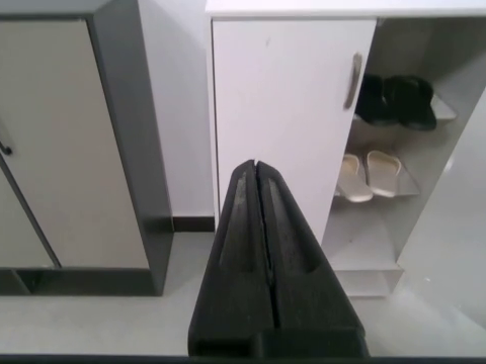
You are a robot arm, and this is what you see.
Find the depth of the white slipper at <384, 163>. 80.6 centimetres.
Tell me if the white slipper at <384, 163> would slide into a 10 centimetres opening without touching the sides. Yes.
